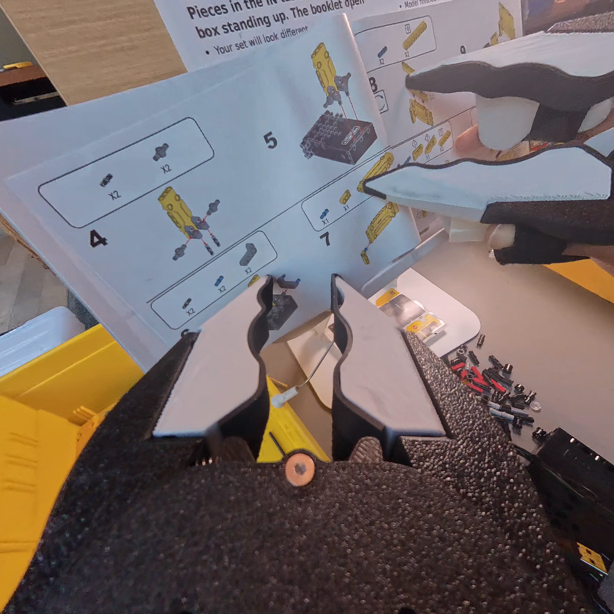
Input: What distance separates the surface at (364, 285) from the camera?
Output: Looks like 166 mm.
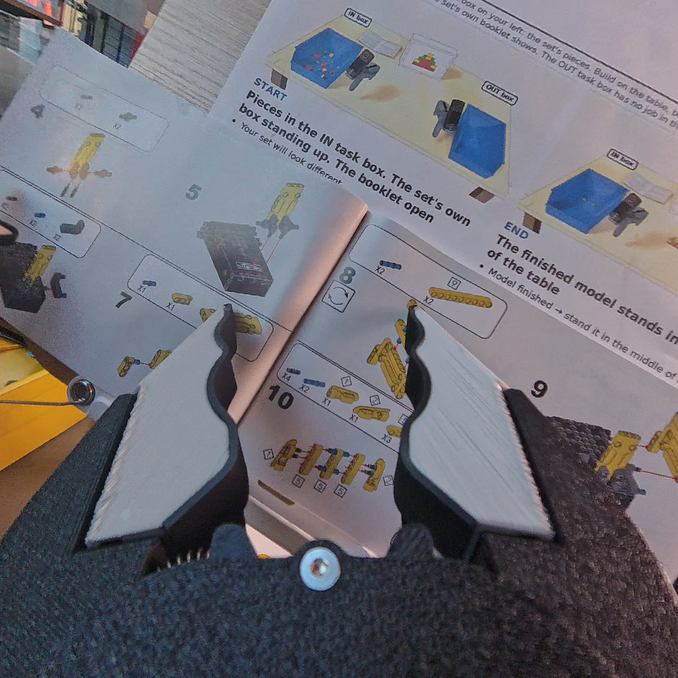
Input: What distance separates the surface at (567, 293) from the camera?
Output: Looks like 157 mm.
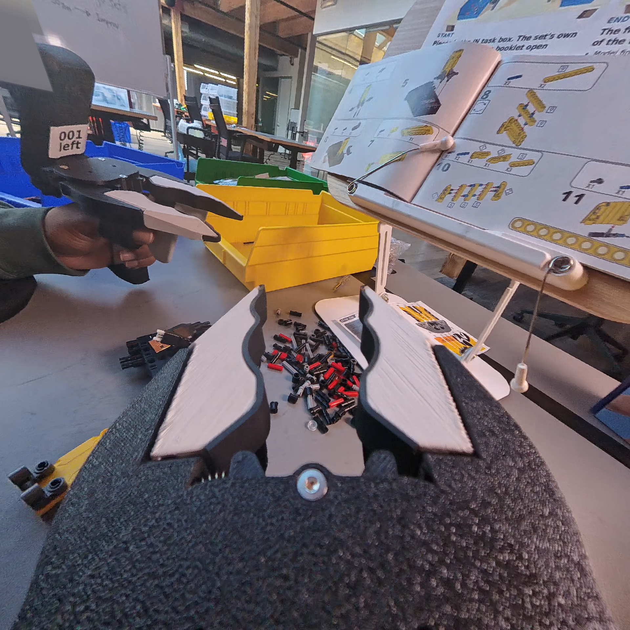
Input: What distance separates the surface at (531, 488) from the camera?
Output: Looks like 55 mm.
